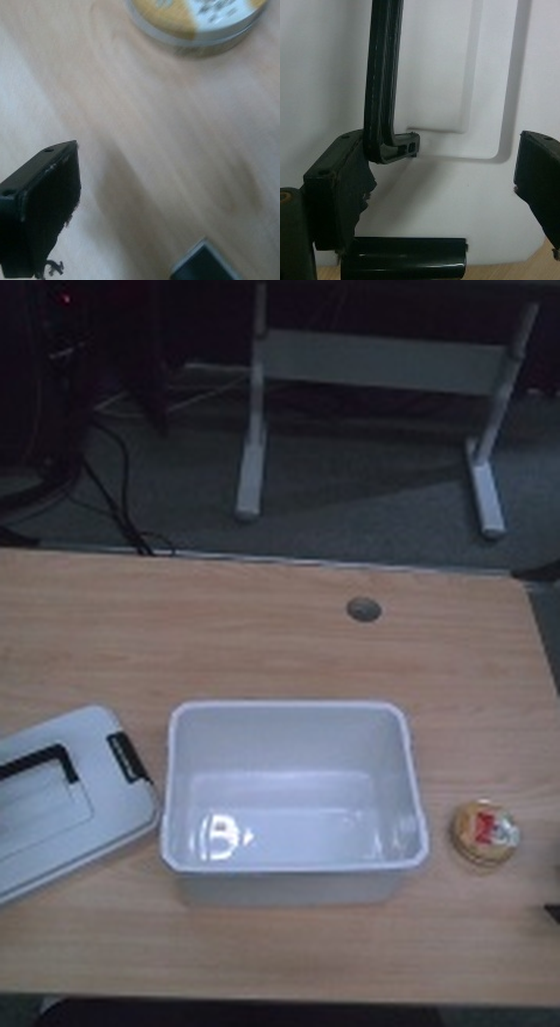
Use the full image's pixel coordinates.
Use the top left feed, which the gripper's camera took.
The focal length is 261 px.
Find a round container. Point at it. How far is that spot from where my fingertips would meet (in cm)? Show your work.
Where the fingertips would meet: at (180, 158), depth ≈ 11.2 cm
Round container: at (196, 21), depth ≈ 10.8 cm
Ahead = object depth − fingertip depth = 10.8 − 11.2 = -0.4 cm
Right of the fingertips ≈ 0.7 cm
Down from the fingertips ≈ -5.8 cm
Distance = √(ahead² + right² + down²) = √((-0.4)² + 0.7² + (-5.8)²) = 5.9 cm
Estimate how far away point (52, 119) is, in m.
0.125
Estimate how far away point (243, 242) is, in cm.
11.3
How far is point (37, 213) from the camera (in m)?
0.067
